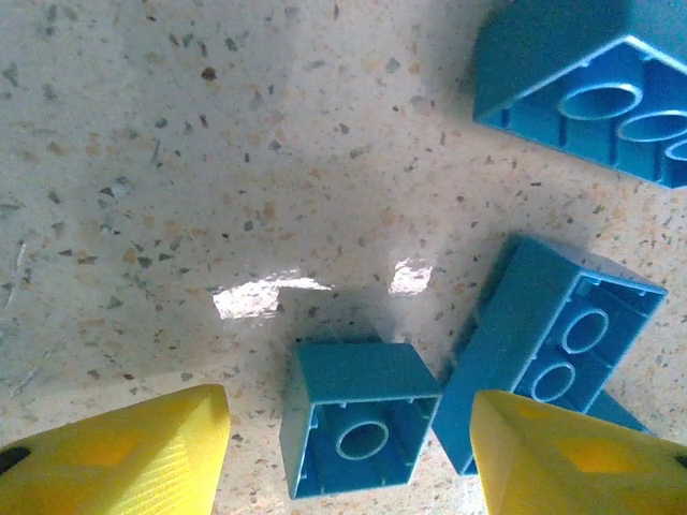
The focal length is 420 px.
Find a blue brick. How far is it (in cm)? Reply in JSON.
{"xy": [561, 311], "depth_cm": 10.1}
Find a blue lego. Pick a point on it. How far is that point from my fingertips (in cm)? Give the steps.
Where the fingertips would meet: at (349, 410), depth ≈ 9.3 cm
Blue lego: at (361, 399), depth ≈ 8.9 cm
Forward = object depth - fingertip depth = 8.9 - 9.3 = -0.4 cm
Right of the fingertips ≈ 0.2 cm
Down from the fingertips ≈ -0.4 cm
Total distance = √(forward² + right² + down²) = √((-0.4)² + 0.2² + (-0.4)²) = 0.6 cm
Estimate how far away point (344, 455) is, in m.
0.10
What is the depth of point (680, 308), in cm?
14.5
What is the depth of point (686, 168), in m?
0.10
